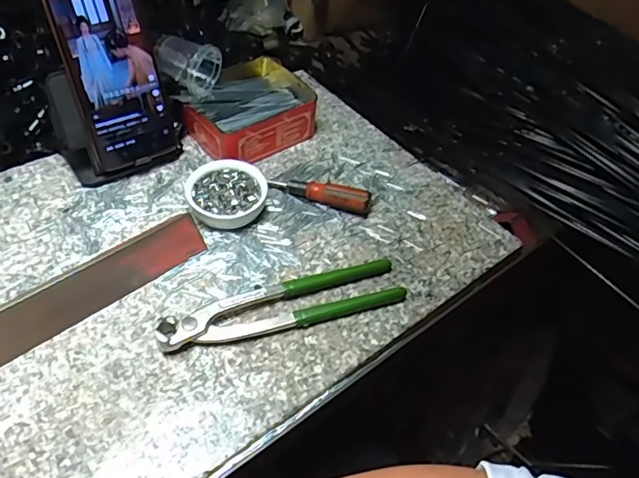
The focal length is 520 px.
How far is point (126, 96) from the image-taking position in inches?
18.67

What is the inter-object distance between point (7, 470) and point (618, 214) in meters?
0.541

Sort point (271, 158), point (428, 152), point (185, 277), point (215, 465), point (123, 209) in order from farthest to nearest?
point (428, 152)
point (271, 158)
point (123, 209)
point (185, 277)
point (215, 465)

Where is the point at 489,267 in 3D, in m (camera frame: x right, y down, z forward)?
(0.155, 0.026, 0.478)

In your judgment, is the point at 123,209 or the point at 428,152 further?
the point at 428,152

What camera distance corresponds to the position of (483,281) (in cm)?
48.3

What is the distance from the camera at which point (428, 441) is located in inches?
34.06

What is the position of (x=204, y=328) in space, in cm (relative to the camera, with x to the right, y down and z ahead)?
(-8.7, 6.7, 39.4)

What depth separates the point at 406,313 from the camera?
43.6cm

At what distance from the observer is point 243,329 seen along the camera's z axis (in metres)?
0.406

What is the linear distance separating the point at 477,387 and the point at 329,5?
0.645 metres

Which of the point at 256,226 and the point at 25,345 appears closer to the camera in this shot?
the point at 25,345

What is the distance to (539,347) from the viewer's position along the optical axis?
838 millimetres

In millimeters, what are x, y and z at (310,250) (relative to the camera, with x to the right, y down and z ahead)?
(-8, 11, 471)

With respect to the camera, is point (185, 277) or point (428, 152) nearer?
point (185, 277)

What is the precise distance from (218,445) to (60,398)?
0.115 m

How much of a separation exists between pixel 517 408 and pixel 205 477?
70.0 cm

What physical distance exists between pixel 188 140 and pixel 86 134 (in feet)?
0.369

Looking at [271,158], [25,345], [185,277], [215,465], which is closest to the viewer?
[215,465]

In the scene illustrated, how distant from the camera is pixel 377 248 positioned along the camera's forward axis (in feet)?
1.579

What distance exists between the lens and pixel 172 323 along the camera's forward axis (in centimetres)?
39.3

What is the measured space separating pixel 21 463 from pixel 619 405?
1226 millimetres

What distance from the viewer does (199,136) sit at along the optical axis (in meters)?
0.542
